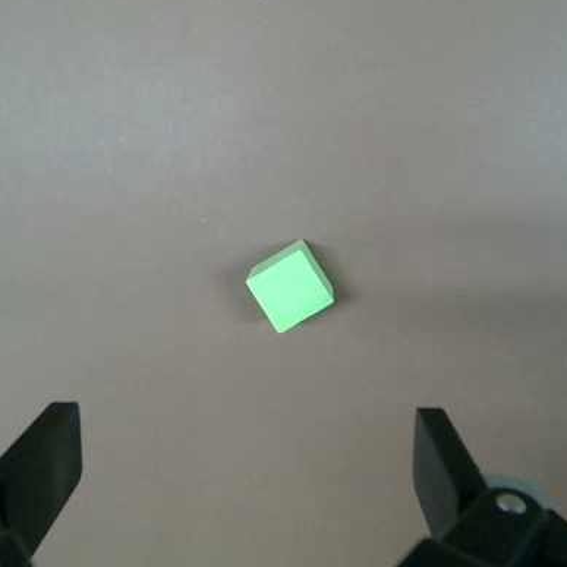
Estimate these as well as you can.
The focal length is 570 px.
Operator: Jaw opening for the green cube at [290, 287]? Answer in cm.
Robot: 6.4
